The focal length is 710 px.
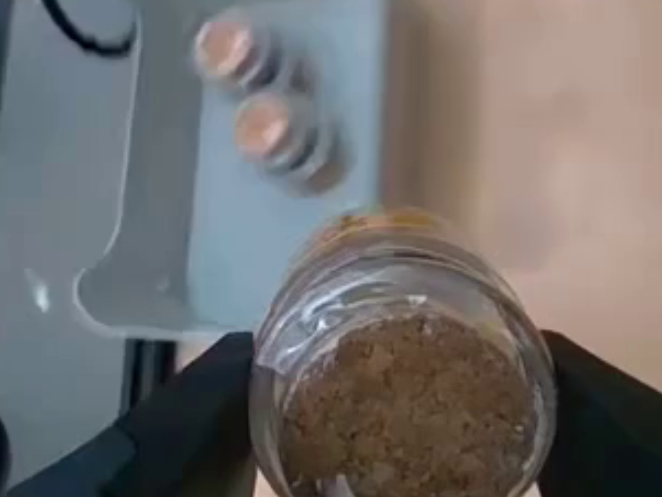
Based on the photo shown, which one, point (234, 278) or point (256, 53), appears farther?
point (234, 278)

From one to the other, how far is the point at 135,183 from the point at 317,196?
0.293 ft

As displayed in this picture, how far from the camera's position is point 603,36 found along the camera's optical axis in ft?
1.047

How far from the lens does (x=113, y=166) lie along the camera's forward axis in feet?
4.891

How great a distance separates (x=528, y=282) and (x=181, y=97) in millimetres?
200

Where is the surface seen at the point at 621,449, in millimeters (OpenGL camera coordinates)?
(30, -21, -73)

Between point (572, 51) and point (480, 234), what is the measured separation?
0.093m

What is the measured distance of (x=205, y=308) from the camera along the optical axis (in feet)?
1.219

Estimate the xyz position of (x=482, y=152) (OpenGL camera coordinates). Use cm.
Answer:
(7.1, 4.5, -33.3)

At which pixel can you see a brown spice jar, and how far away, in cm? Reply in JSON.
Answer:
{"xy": [394, 410], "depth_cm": 8.3}

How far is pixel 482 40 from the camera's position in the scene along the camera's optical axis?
0.341m

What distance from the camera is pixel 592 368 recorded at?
91 millimetres

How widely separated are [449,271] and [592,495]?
0.031 meters

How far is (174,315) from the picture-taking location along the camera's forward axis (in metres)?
0.341

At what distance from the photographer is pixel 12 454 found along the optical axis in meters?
1.501

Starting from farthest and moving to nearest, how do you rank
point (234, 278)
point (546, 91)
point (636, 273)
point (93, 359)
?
point (93, 359), point (234, 278), point (546, 91), point (636, 273)

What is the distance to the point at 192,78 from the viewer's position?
382mm

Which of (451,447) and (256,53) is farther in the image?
(256,53)
